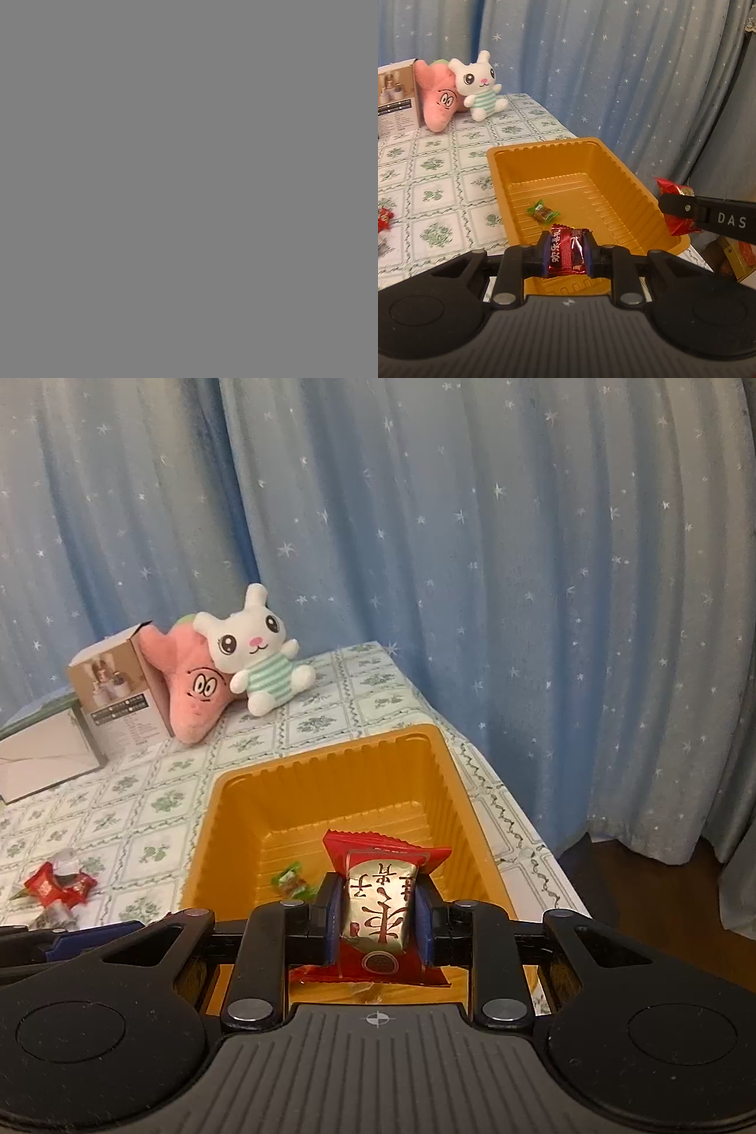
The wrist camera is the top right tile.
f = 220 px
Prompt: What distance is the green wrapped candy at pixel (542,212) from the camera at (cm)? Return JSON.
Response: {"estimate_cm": 31.8}

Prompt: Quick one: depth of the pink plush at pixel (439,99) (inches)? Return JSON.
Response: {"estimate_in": 17.9}

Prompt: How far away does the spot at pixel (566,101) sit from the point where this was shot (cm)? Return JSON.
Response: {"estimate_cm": 86.1}

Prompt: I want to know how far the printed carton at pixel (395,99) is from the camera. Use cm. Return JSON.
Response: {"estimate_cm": 38.3}

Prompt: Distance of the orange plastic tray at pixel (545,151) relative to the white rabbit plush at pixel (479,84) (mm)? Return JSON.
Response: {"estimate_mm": 285}

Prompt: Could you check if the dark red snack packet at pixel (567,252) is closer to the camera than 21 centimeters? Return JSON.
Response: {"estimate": true}

